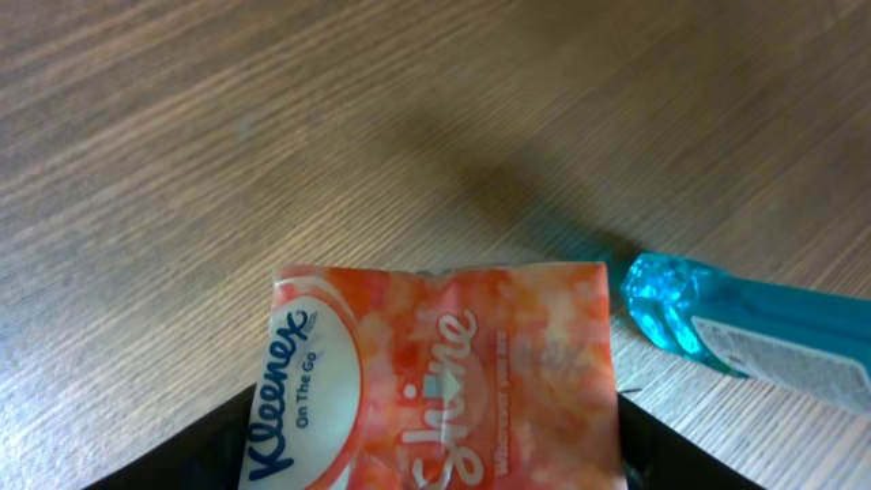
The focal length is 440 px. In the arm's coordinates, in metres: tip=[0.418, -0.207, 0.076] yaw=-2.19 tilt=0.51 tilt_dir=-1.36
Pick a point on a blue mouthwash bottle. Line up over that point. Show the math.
Blue mouthwash bottle: at (781, 334)
Where the gripper would land: (430, 405)
Error right in the picture ≈ 0.133 m
Error up in the picture ≈ 0.001 m
Picture right, in the arm's axes = (cos(yaw), sin(yaw)) = (cos(-2.19), sin(-2.19)) = (-0.580, -0.814)
Picture up, in the arm's axes = (-sin(yaw), cos(yaw)) = (0.814, -0.580)
Move = error right * picture right + error up * picture up = 0.133 * (-0.580, -0.814) + 0.001 * (0.814, -0.580) = (-0.076, -0.109) m
Target = tip + move = (0.418, -0.207) + (-0.076, -0.109) = (0.342, -0.316) m
Distance to move = sqrt((-0.076)^2 + (-0.109)^2) = 0.133 m
Lined up already (within 0.02 m)? 0.133 >= 0.02, so no
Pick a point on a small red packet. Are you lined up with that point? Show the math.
Small red packet: at (437, 380)
Where the gripper would land: (430, 405)
Error right in the picture ≈ -0.005 m
Error up in the picture ≈ 0.012 m
Picture right, in the arm's axes = (cos(yaw), sin(yaw)) = (cos(-2.19), sin(-2.19)) = (-0.580, -0.814)
Picture up, in the arm's axes = (-sin(yaw), cos(yaw)) = (0.814, -0.580)
Move = error right * picture right + error up * picture up = -0.005 * (-0.580, -0.814) + 0.012 * (0.814, -0.580) = (0.013, -0.003) m
Target = tip + move = (0.418, -0.207) + (0.013, -0.003) = (0.431, -0.210) m
Distance to move = sqrt(0.013^2 + (-0.003)^2) = 0.013 m
Lined up (within 0.02 m)? 0.013 < 0.02, so yes
